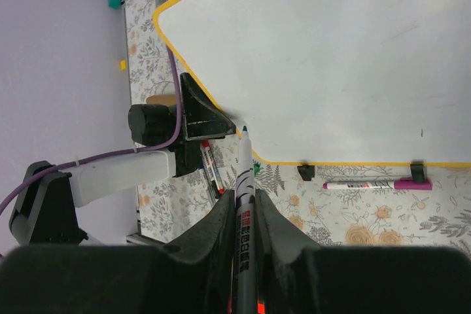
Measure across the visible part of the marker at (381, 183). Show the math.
Real size ≈ 13.7 cm
Endpoints: (324, 183), (431, 184)
Apparent size = sqrt((431 - 324)^2 + (184 - 183)^2) = 107 px
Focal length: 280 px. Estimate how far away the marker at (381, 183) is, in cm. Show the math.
Distance = focal length * real size / apparent size = 280 * 13.7 / 107 = 35.9 cm
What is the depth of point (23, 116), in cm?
67.0
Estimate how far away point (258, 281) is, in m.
0.095
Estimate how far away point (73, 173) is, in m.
0.392
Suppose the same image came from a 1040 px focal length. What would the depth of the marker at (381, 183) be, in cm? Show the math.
Distance = focal length * real size / apparent size = 1040 * 13.7 / 107 = 133.2 cm
